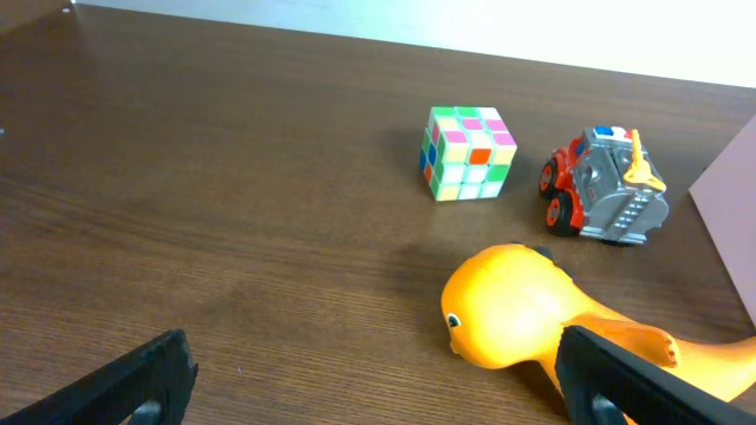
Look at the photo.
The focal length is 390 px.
- With depth measured from the camera, does `depth(the coloured cube at [468, 142]) > depth(the yellow toy at [513, 300])` hold?
- yes
- Which vertical rule-of-thirds line is the yellow toy at [513, 300] nearer to: left or right?
- right
- For a person facing the camera, which one is on their right, the coloured cube at [468, 142] or the toy car at [603, 187]?
- the coloured cube
- If the camera's far clipping plane were pulled steadily inward, which of the coloured cube at [468, 142] or the yellow toy at [513, 300] would get clipped first?
- the coloured cube
- Suppose you trimmed away the left half of the picture. Would most of the yellow toy at [513, 300] remain?
- yes
- In this photo, which way should my eyes move to go from the coloured cube at [468, 142] to the toy car at [603, 187], left or right?
- right
